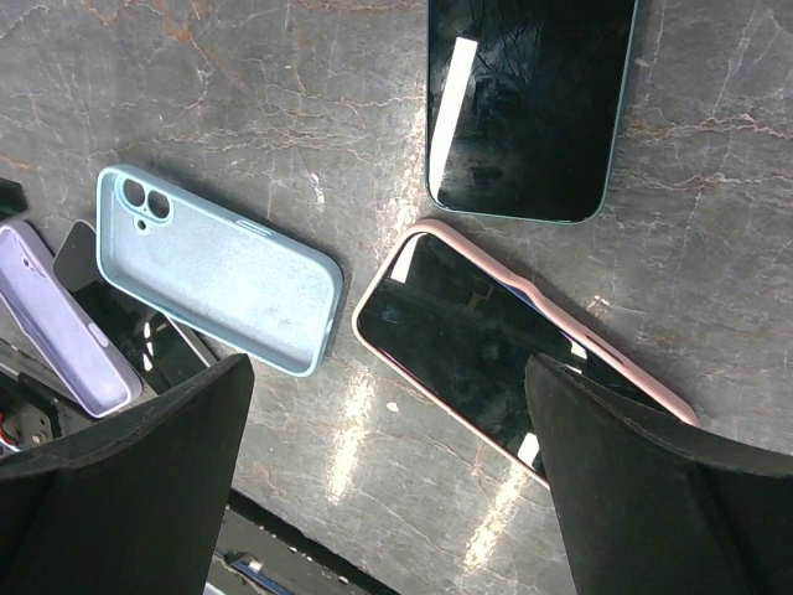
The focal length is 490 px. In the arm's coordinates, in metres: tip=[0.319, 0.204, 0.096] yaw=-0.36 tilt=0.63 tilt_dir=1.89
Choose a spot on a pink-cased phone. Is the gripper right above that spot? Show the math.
Pink-cased phone: pixel (590, 341)
Going straight down, the gripper lands at: (458, 287)
Gap right in the picture ≈ 0.056 m
Gap up in the picture ≈ -0.015 m
Picture right, in the arm's axes = (cos(yaw), sin(yaw)) = (cos(-0.36), sin(-0.36)) = (0.936, -0.352)
Picture up, in the arm's axes = (-sin(yaw), cos(yaw)) = (0.352, 0.936)
Move = gap right * picture right + gap up * picture up = 0.056 * (0.936, -0.352) + (-0.015) * (0.352, 0.936) = (0.047, -0.034) m
Goal = tip + move = (0.319, 0.204) + (0.047, -0.034) = (0.366, 0.170) m
Distance to move = sqrt(0.047^2 + (-0.034)^2) = 0.058 m
Lined up (within 0.02 m)? 0.058 >= 0.02, so no
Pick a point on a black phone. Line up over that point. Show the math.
Black phone: pixel (527, 73)
Going straight down, the gripper lands at: (458, 287)
Gap right in the picture ≈ 0.021 m
Gap up in the picture ≈ 0.084 m
Picture right, in the arm's axes = (cos(yaw), sin(yaw)) = (cos(-0.36), sin(-0.36)) = (0.936, -0.352)
Picture up, in the arm's axes = (-sin(yaw), cos(yaw)) = (0.352, 0.936)
Move = gap right * picture right + gap up * picture up = 0.021 * (0.936, -0.352) + 0.084 * (0.352, 0.936) = (0.049, 0.071) m
Goal = tip + move = (0.319, 0.204) + (0.049, 0.071) = (0.368, 0.275) m
Distance to move = sqrt(0.049^2 + 0.071^2) = 0.086 m
Lined up to begin with (within 0.02 m)? 0.086 >= 0.02, so no
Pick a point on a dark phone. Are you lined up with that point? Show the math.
Dark phone: pixel (439, 316)
Going straight down, the gripper lands at: (458, 287)
Gap right in the picture ≈ -0.009 m
Gap up in the picture ≈ -0.016 m
Picture right, in the arm's axes = (cos(yaw), sin(yaw)) = (cos(-0.36), sin(-0.36)) = (0.936, -0.352)
Picture up, in the arm's axes = (-sin(yaw), cos(yaw)) = (0.352, 0.936)
Move = gap right * picture right + gap up * picture up = -0.009 * (0.936, -0.352) + (-0.016) * (0.352, 0.936) = (-0.014, -0.012) m
Goal = tip + move = (0.319, 0.204) + (-0.014, -0.012) = (0.305, 0.192) m
Distance to move = sqrt((-0.014)^2 + (-0.012)^2) = 0.018 m
Lined up (within 0.02 m)? 0.018 < 0.02, so yes
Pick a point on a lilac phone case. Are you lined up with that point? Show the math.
Lilac phone case: pixel (92, 368)
Going straight down, the gripper lands at: (458, 287)
Gap right in the picture ≈ -0.291 m
Gap up in the picture ≈ -0.116 m
Picture right, in the arm's axes = (cos(yaw), sin(yaw)) = (cos(-0.36), sin(-0.36)) = (0.936, -0.352)
Picture up, in the arm's axes = (-sin(yaw), cos(yaw)) = (0.352, 0.936)
Move = gap right * picture right + gap up * picture up = -0.291 * (0.936, -0.352) + (-0.116) * (0.352, 0.936) = (-0.313, -0.006) m
Goal = tip + move = (0.319, 0.204) + (-0.313, -0.006) = (0.006, 0.198) m
Distance to move = sqrt((-0.313)^2 + (-0.006)^2) = 0.313 m
Lined up (within 0.02 m)? 0.313 >= 0.02, so no
